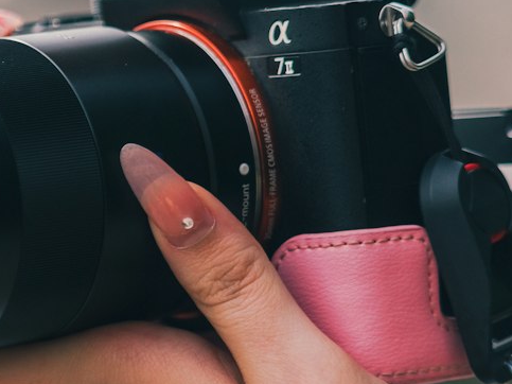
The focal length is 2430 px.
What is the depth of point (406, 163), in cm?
50.2
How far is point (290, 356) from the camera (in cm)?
46.2
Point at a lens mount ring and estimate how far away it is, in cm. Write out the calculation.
Position in the image: (247, 111)
Opposite edges: (190, 21), (270, 234)
Apparent span = √((270 - 190)² + (234 - 21)²) = 228 px
Actual span ≈ 4.8 cm
Depth = focal length × actual span / apparent span = 2430 × 4.8 / 228 = 51.2 cm
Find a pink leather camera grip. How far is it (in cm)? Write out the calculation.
Position in the image: (377, 301)
Opposite edges: (293, 236), (466, 376)
Apparent span = √((466 - 293)² + (376 - 236)²) = 223 px
Actual span ≈ 4.5 cm
Depth = focal length × actual span / apparent span = 2430 × 4.5 / 223 = 49.0 cm
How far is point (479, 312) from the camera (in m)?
0.49
